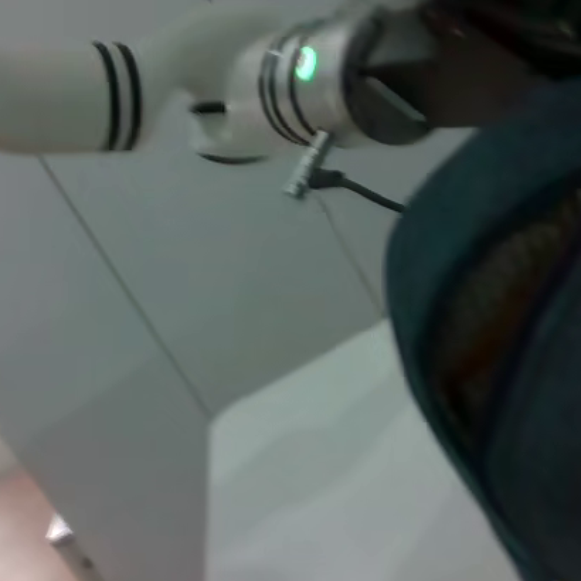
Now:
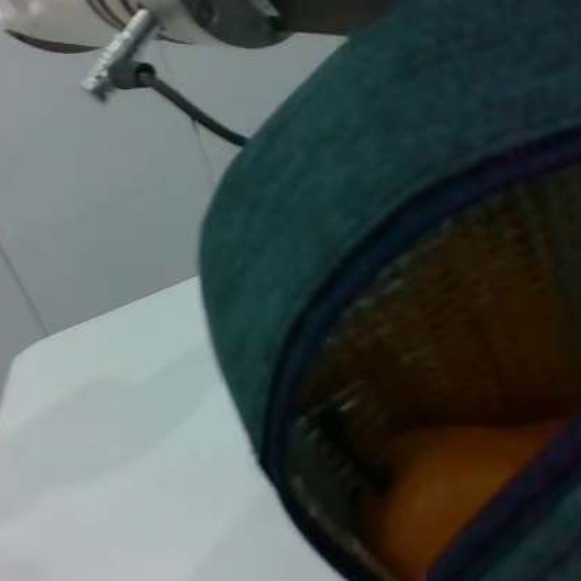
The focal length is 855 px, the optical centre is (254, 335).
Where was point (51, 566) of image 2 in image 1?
[286, 570]
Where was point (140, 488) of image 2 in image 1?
[348, 503]
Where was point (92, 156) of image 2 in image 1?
[238, 252]
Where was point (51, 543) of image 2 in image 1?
[282, 554]
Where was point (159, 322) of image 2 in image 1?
[333, 374]
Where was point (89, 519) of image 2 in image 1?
[310, 532]
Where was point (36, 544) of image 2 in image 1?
[269, 557]
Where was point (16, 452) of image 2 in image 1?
[233, 493]
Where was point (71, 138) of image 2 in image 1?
[217, 238]
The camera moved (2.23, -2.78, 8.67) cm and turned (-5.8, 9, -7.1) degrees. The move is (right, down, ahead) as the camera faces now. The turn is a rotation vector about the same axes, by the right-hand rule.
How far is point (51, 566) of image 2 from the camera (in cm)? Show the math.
Match in image 1: (286, 570)
Lens distortion: small
With the camera's turn undone = (286, 570) rotated by (5.8, -9, 7.1) degrees = (128, 475)
Parallax in y = 475 - 566 = -91 px
Pixels from centre = 475 - 335 = 140 px
Depth = (focal length · move down - pixels from centre · move ahead) / parallax = (855 · (-2.78) - 140 · 8.67) / (-91) = (-2376.9 - 1213.8) / (-91) = -3590.7 / (-91) = 39.5 cm
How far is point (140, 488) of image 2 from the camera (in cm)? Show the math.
Match in image 1: (348, 503)
Lens distortion: small
With the camera's turn undone = (348, 503) rotated by (5.8, -9, 7.1) degrees = (197, 416)
Parallax in y = 416 - 488 = -72 px
Pixels from centre = 416 - 335 = 81 px
Depth = (focal length · move down - pixels from centre · move ahead) / parallax = (855 · (-2.78) - 81 · 8.67) / (-72) = (-2376.9 - 702.27) / (-72) = -3079.17 / (-72) = 42.8 cm
